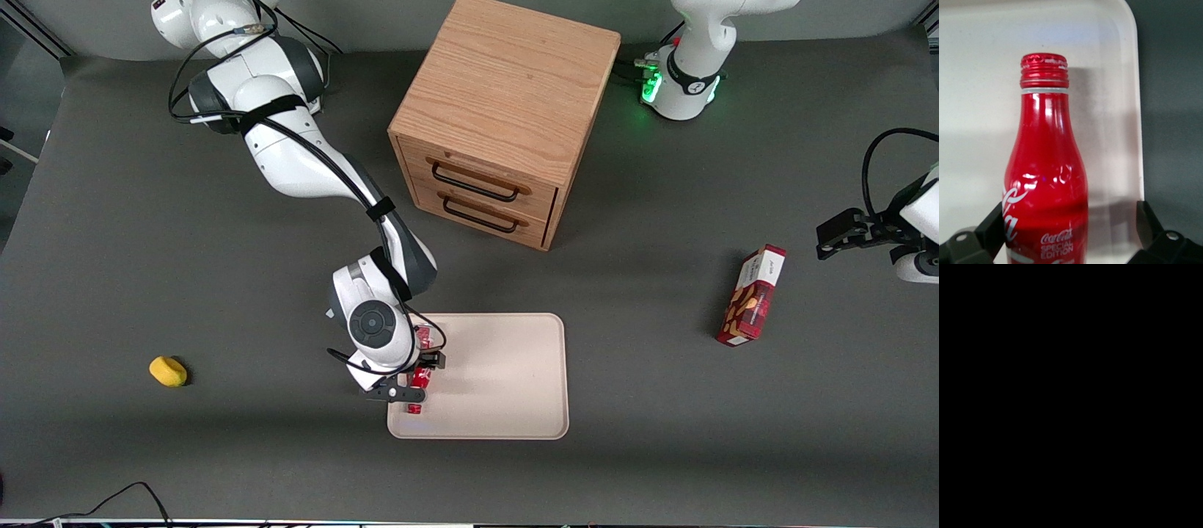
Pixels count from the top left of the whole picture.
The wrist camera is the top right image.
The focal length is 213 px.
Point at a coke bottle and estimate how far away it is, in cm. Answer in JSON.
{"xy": [1047, 181], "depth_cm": 11.1}
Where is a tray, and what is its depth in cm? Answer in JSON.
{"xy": [962, 82], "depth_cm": 15.5}
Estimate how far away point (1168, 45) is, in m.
0.15
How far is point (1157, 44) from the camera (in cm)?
15.5
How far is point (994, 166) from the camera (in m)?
0.16
